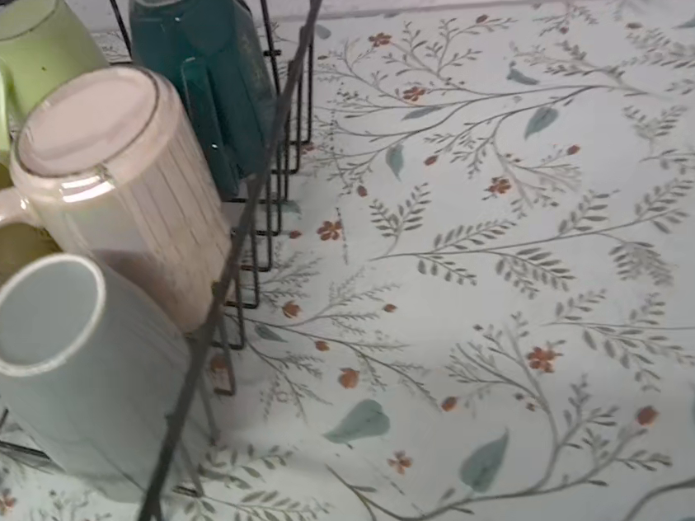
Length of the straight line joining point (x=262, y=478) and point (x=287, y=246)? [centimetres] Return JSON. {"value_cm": 14.2}
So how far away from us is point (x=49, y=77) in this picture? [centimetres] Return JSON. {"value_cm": 33.6}
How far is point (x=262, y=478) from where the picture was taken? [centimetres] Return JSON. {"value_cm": 27.9}
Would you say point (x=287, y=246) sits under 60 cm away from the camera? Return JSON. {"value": true}
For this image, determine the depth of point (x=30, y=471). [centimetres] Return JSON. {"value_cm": 29.3}
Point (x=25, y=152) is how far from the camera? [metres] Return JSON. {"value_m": 0.227}
